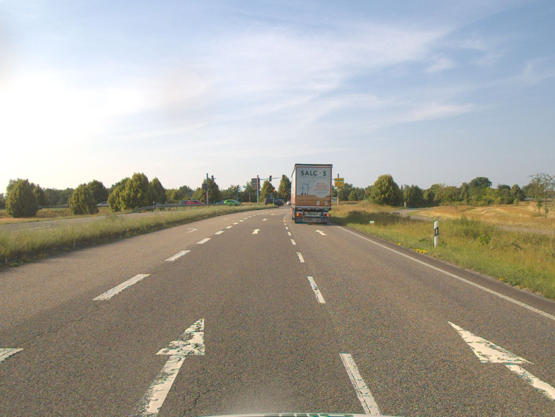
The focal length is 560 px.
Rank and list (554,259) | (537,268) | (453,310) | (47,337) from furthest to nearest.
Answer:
(554,259)
(537,268)
(453,310)
(47,337)

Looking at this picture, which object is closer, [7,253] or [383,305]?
[383,305]

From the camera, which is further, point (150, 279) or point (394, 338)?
point (150, 279)

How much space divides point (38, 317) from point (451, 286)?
23.3ft

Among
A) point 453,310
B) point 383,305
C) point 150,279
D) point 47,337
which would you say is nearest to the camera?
point 47,337

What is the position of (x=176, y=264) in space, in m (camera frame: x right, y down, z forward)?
(-2.45, 1.28, 13.50)

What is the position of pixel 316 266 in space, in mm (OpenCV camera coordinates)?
(924, 1314, 13413)

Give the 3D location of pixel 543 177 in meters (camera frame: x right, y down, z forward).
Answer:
(20.62, -2.27, 43.33)

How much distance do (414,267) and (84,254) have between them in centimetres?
901

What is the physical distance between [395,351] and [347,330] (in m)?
0.91

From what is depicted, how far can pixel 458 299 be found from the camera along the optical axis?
353 inches

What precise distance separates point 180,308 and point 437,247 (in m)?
11.3

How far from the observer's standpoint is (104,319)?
721 centimetres

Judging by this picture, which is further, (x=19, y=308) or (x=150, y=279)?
(x=150, y=279)

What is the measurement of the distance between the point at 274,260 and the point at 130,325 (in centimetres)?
781

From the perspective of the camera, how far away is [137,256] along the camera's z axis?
50.2ft

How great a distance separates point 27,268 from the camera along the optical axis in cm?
1257

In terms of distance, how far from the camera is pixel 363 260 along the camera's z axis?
14963 millimetres

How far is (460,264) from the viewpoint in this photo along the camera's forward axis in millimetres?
14350

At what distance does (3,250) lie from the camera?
13463mm

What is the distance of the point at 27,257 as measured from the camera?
14.0 m

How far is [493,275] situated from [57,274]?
30.4 ft

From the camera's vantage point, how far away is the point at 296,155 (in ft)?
126
